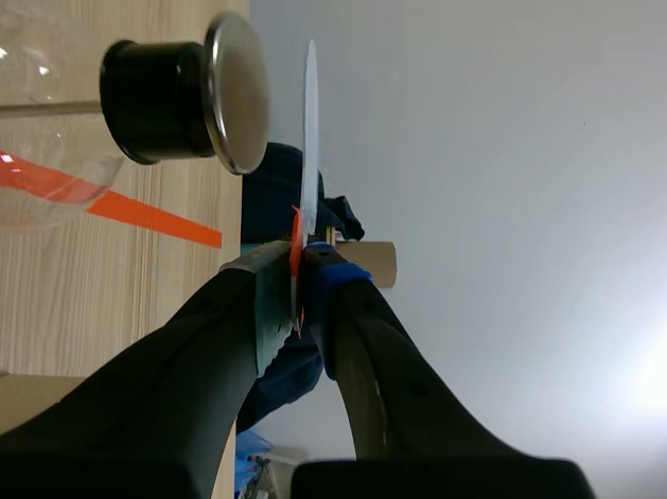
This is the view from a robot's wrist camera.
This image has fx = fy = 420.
Prompt: camera distance: pixel (x=229, y=473) less than pixel (x=473, y=398)? Return a boolean.
Response: true

Prompt: How far off is pixel (x=582, y=83) from whoever took this picture?
Response: 0.886 metres

Prompt: Is pixel (x=616, y=387) less than 2 metres out from the lens? Return a boolean.
Response: true

Prompt: Which of the two, pixel (x=110, y=257) or pixel (x=371, y=374), is further from the camera?
Response: pixel (x=110, y=257)

Prompt: Say the depth of pixel (x=392, y=118).
Response: 0.977 metres

Prompt: Please determine how far apart pixel (x=392, y=118) and pixel (x=110, y=257) are.
Response: 0.806 metres

